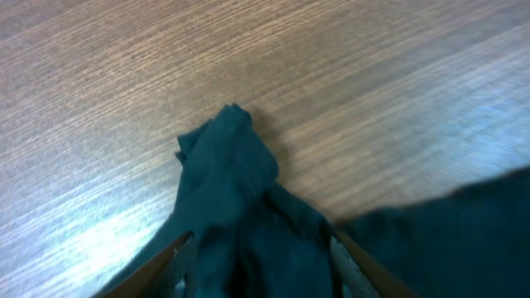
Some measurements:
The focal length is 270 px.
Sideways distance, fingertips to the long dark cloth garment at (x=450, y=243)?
Right: 9 centimetres.
